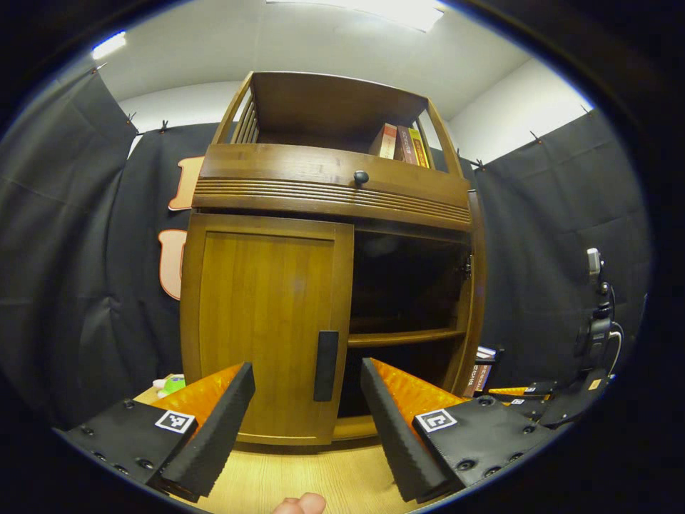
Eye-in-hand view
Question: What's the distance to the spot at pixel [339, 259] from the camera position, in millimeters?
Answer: The distance from the camera to the spot at pixel [339, 259] is 371 millimeters.

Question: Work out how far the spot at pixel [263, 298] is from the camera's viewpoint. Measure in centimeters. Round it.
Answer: From where the picture was taken, the spot at pixel [263, 298] is about 33 centimeters away.

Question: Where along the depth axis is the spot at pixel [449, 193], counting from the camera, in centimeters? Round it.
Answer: The spot at pixel [449, 193] sits 44 centimeters from the camera.

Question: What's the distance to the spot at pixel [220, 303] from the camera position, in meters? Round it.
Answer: The spot at pixel [220, 303] lies at roughly 0.31 meters from the camera.

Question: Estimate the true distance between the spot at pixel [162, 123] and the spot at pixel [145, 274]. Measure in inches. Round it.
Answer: The 3D distance between the spot at pixel [162, 123] and the spot at pixel [145, 274] comes to 39 inches.

